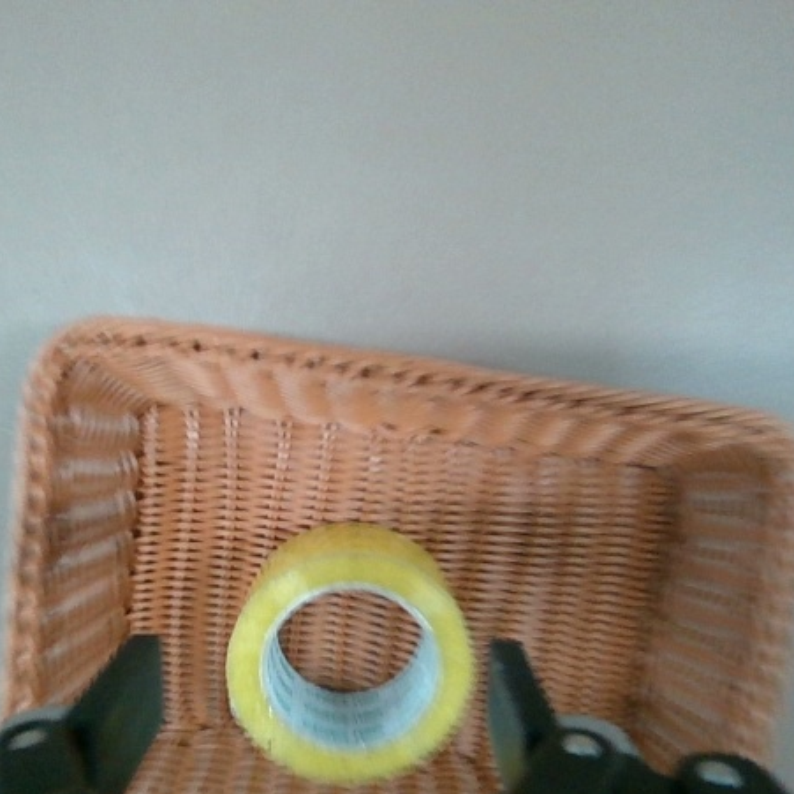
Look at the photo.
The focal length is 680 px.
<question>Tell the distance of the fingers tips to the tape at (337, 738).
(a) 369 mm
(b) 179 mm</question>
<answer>b</answer>
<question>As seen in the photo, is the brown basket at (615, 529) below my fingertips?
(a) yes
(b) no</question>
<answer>b</answer>
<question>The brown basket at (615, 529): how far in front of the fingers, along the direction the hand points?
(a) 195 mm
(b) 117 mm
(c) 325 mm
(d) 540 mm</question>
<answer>a</answer>
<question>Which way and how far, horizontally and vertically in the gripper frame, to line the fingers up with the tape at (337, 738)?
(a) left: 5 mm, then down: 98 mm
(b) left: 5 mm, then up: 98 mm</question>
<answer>a</answer>
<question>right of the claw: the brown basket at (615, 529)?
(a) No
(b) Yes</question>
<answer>b</answer>
